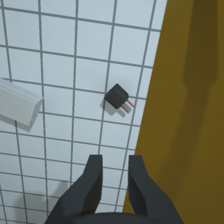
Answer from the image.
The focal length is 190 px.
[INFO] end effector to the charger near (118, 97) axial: 0.132 m.
